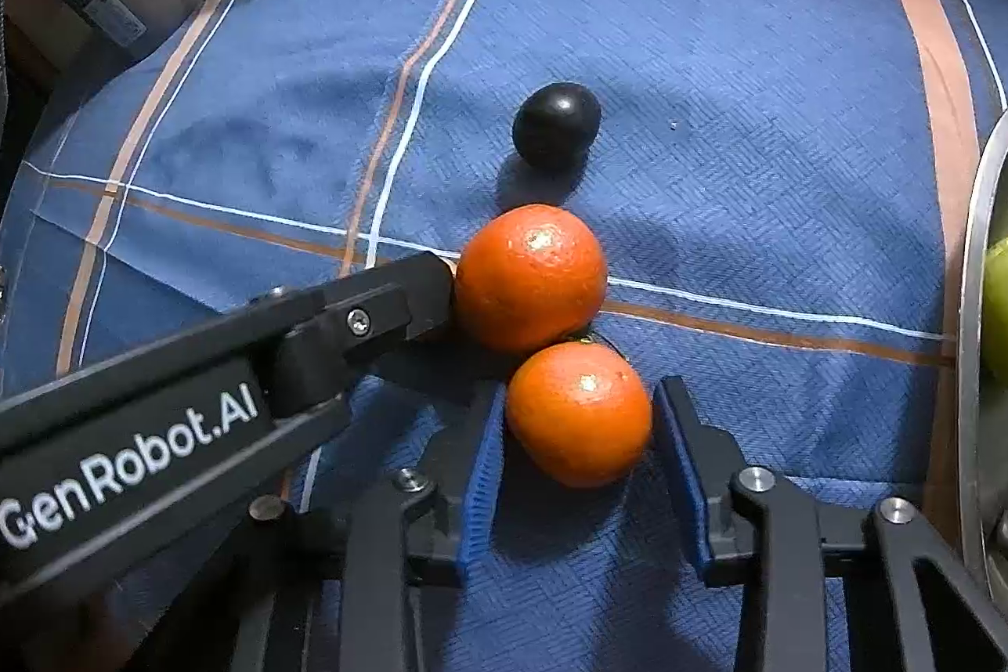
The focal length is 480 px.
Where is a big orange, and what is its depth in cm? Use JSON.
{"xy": [532, 270], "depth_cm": 10.5}
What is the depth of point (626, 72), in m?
0.153
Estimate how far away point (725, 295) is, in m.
0.129
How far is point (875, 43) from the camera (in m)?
0.145
